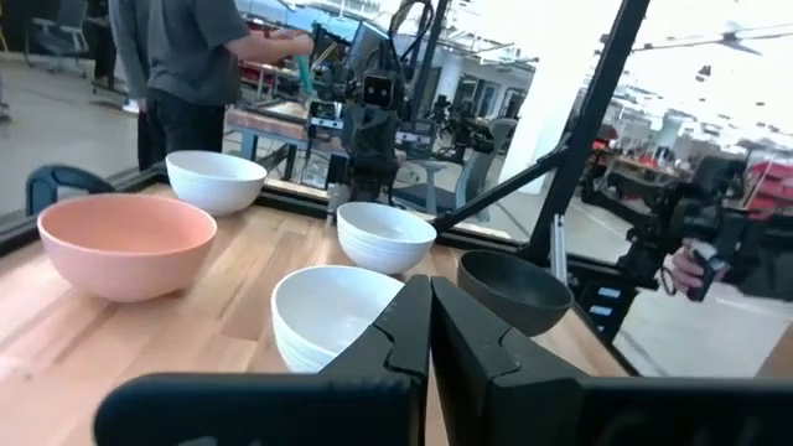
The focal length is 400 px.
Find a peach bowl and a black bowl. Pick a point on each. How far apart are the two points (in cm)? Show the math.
Peach bowl: at (128, 240), depth: about 45.6 cm
Black bowl: at (513, 286), depth: about 58.7 cm
Gap across the image: about 48.3 cm
Depth gap = 58.7 - 45.6 = 13.1 cm
Straight-line distance = sqrt(gap across the image^2 + depth gap^2) = sqrt(48.3^2 + 13.1^2) = 50.0 cm
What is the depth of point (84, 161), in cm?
293.8
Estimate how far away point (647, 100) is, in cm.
402.6
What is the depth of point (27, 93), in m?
4.173
